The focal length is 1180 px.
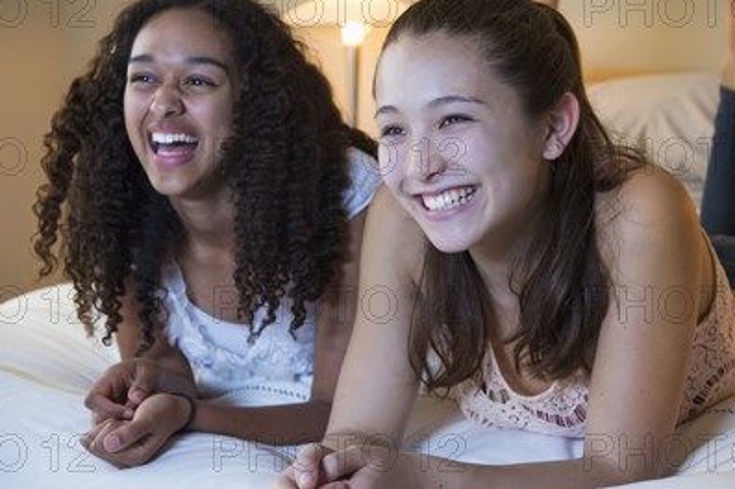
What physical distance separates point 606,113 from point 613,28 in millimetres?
412

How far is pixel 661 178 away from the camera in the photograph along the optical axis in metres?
1.12

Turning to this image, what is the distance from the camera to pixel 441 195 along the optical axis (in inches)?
42.1

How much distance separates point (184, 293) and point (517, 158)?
0.60 metres

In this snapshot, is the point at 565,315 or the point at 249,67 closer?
the point at 565,315

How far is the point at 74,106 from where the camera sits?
155 cm

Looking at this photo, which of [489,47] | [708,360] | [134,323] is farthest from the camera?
[134,323]

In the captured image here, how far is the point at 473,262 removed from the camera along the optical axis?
1214 mm

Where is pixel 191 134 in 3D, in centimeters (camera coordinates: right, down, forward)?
(-20, -13, 136)

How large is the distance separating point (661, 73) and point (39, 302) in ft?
5.44

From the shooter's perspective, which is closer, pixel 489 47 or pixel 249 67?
pixel 489 47

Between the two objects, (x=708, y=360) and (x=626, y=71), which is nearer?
(x=708, y=360)

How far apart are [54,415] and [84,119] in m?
0.44

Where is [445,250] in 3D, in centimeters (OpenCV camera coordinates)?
(7, 1, 110)

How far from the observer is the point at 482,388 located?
1247 millimetres

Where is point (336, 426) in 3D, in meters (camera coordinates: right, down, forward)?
(-0.03, 0.18, 1.16)

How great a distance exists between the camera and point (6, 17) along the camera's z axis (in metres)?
3.16

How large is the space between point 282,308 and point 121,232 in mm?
238

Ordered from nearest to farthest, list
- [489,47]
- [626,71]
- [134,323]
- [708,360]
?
1. [489,47]
2. [708,360]
3. [134,323]
4. [626,71]

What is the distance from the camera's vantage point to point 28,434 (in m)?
1.25

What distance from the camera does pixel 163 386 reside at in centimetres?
136

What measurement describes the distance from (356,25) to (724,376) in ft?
5.54

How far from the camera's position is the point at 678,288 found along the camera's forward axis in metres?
1.08
